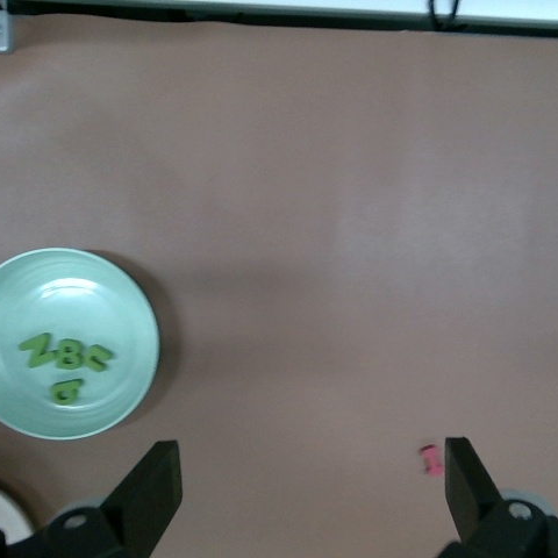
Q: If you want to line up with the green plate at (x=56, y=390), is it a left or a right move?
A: left
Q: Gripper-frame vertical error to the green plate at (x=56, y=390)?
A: 9.2 cm down
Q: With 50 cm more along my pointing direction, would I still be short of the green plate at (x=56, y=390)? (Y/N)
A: N
